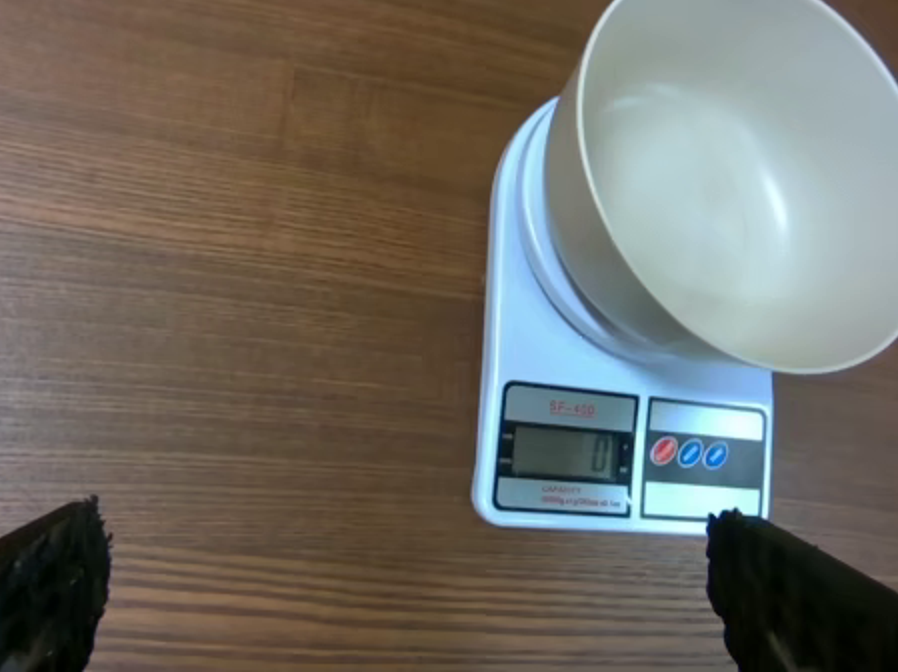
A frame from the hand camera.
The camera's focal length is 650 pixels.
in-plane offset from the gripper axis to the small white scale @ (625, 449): 9.2 centimetres right, 11.2 centimetres down
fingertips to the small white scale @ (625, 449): 22.1 centimetres
